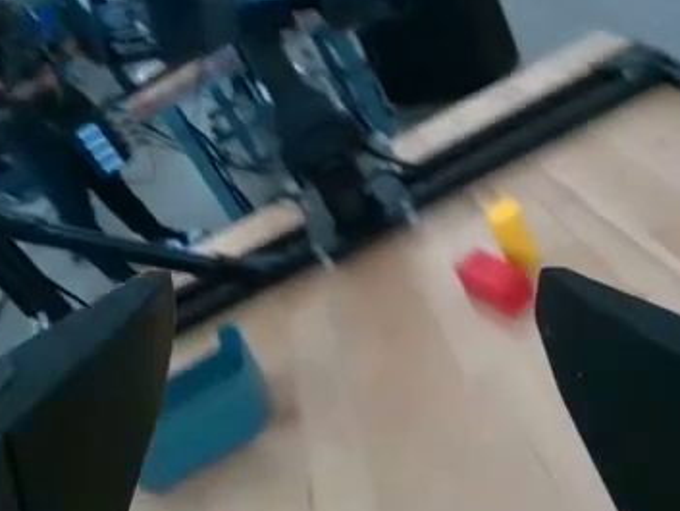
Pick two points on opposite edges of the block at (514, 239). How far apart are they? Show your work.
Real size ~ 6.4 cm
Edge pixels: (500, 202), (526, 270)
Size in pixels = sqrt((526 - 500)**2 + (270 - 202)**2) = 73 px
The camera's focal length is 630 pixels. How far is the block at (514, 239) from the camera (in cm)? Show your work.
Distance = focal length * real size / size in pixels = 630 * 6.4 / 73 = 55.2 cm
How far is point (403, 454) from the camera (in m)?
0.457
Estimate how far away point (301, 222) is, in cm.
77.0
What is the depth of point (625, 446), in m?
0.084
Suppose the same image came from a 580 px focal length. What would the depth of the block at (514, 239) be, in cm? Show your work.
Distance = focal length * real size / size in pixels = 580 * 6.4 / 73 = 50.8 cm
